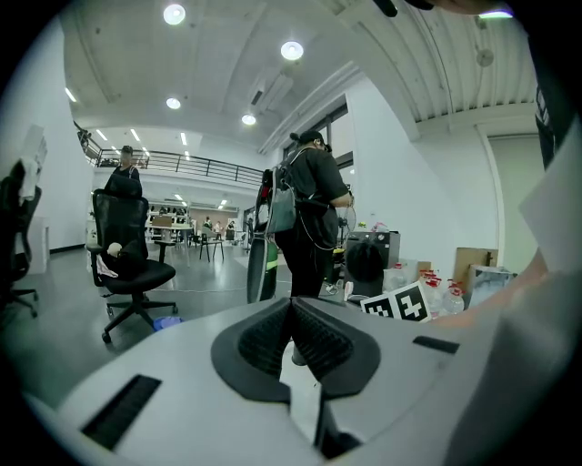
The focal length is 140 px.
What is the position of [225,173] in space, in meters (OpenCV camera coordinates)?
(-2.822, -2.544, 5.603)

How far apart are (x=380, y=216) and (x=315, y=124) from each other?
403.5cm

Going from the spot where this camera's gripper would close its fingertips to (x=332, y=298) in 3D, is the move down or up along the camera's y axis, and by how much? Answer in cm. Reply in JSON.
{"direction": "down", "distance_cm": 81.3}

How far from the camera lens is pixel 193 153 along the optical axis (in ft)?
16.574

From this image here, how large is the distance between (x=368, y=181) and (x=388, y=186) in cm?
41.1

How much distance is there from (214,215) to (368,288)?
23.394 feet

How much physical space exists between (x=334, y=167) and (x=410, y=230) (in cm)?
202.4

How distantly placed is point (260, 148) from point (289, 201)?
21.987ft

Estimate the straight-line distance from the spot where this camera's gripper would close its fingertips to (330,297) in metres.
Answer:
1.805

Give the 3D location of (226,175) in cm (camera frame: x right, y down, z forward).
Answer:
(-268.9, -238.0, 544.1)

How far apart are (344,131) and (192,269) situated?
489.5cm

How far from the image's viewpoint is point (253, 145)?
5935 mm

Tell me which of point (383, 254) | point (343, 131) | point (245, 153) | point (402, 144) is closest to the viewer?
point (383, 254)

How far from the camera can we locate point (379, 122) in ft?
6.742

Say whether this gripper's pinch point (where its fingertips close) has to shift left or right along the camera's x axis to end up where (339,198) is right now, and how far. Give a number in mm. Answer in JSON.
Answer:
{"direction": "right", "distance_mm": 263}

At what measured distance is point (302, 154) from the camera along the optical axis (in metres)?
0.736

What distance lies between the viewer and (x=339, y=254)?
213.7cm

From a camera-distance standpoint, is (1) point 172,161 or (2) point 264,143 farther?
(2) point 264,143

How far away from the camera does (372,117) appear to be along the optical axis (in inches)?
85.43

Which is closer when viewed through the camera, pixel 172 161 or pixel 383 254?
pixel 383 254

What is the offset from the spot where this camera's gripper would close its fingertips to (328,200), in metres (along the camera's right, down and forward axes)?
(0.207, -0.214, 0.613)

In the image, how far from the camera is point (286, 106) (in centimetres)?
408.6

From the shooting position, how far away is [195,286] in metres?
1.561

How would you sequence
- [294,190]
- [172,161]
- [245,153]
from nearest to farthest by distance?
[294,190] → [172,161] → [245,153]

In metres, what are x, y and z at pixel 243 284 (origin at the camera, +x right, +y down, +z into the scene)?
(-0.675, 0.800, 1.899)

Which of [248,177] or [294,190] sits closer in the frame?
[294,190]

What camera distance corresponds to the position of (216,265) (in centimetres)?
270.2
